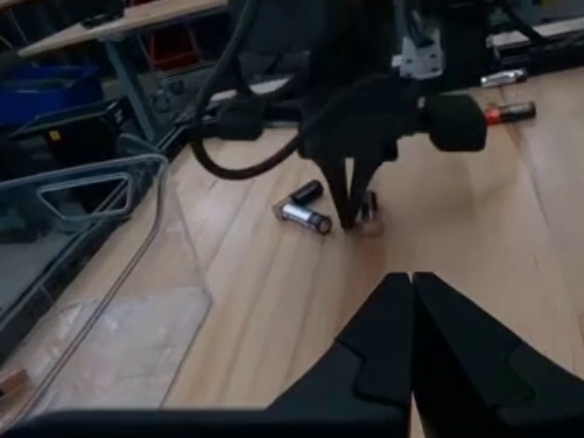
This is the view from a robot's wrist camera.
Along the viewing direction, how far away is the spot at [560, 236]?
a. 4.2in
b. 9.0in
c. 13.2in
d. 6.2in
c

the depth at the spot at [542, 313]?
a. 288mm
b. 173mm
a

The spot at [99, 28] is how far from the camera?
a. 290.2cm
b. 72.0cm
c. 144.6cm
a

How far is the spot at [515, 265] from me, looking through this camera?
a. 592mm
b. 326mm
b

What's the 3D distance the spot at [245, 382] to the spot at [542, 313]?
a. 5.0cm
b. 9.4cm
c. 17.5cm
c

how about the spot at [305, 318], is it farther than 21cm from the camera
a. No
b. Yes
b

